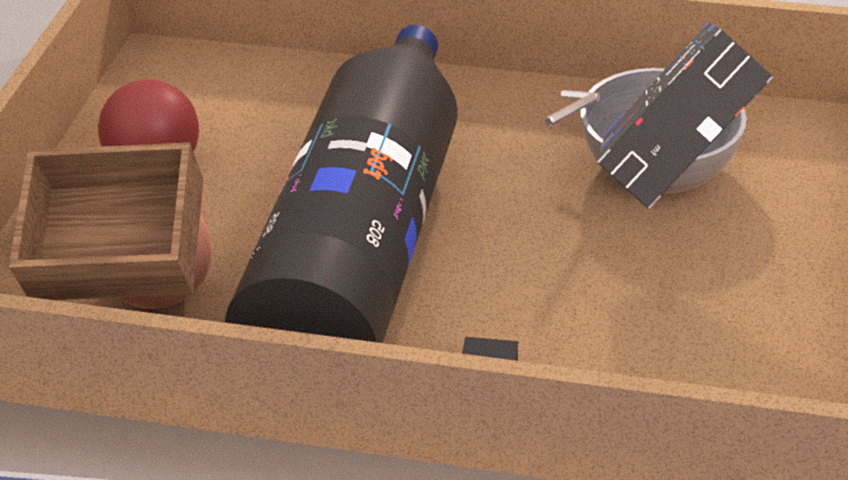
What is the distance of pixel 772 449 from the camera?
0.814 metres

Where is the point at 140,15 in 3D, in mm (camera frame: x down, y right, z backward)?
(-171, -215, -1208)

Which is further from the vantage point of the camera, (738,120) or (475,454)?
(738,120)

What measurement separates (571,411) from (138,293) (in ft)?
0.839

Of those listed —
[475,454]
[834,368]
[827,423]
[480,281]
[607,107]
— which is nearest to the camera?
[827,423]

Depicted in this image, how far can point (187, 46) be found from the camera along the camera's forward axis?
1.203 metres

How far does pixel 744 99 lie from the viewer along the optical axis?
32.19 inches

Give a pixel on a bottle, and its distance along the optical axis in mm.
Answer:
(354,198), 913 mm

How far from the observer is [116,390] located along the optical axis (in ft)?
2.921

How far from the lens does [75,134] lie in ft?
3.663

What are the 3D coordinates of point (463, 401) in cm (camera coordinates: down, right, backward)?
(8.5, 2.1, -83.9)

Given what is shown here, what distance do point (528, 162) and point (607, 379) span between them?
0.295m

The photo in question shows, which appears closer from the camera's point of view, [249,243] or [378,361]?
[378,361]

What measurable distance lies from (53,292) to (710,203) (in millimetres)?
426

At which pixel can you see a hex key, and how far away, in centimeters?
[581, 104], 102.8 centimeters

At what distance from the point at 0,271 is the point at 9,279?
0.011m

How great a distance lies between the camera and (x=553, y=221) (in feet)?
3.383

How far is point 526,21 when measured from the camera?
1.141m

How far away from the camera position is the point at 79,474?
0.871 metres
